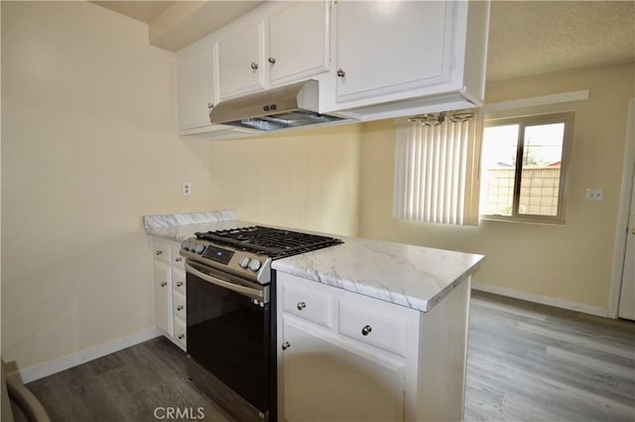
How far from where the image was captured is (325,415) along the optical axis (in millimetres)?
1301

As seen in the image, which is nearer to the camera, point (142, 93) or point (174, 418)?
point (174, 418)

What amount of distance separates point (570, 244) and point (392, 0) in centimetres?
325

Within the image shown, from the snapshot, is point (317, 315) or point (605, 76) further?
point (605, 76)

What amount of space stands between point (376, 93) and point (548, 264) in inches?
125

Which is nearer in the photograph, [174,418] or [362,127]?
[174,418]

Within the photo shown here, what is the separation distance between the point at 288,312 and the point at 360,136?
368cm

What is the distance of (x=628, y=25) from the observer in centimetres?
224

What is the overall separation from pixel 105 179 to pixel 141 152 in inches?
12.4

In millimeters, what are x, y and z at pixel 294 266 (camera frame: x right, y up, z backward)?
(-101, -241, -1339)

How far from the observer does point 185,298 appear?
81.6 inches

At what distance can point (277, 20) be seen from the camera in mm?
1736

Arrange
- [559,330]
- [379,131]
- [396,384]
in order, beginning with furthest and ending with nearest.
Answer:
[379,131] > [559,330] > [396,384]

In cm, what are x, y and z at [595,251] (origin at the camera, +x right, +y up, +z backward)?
(279, -41, -310)

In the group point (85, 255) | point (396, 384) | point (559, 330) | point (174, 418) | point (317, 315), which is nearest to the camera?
point (396, 384)

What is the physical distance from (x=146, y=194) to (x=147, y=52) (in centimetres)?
107

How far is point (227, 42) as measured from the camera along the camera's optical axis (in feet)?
6.65

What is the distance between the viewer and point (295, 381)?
1.40 metres

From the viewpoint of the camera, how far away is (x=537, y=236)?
340cm

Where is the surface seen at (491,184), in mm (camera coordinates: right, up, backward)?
(2077, 320, -3684)

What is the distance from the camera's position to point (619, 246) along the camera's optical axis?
2979 mm

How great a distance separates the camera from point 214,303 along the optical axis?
1718 mm

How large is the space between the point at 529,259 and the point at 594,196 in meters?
0.88
